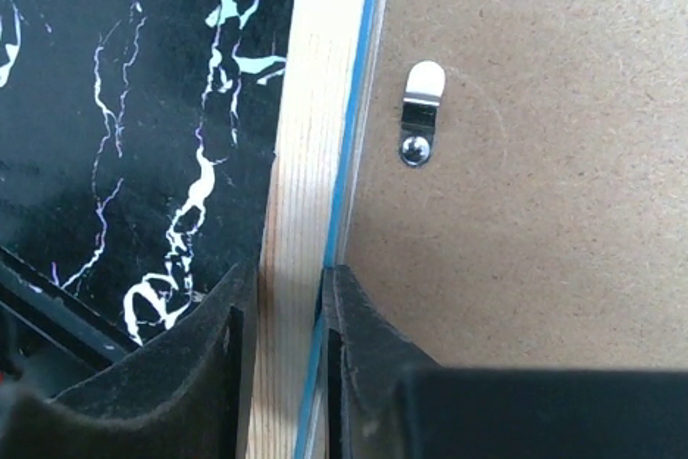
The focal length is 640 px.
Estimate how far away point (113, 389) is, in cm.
7.8
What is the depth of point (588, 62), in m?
0.160
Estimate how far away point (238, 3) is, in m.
0.213
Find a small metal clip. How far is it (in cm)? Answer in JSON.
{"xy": [424, 93], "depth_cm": 17.7}
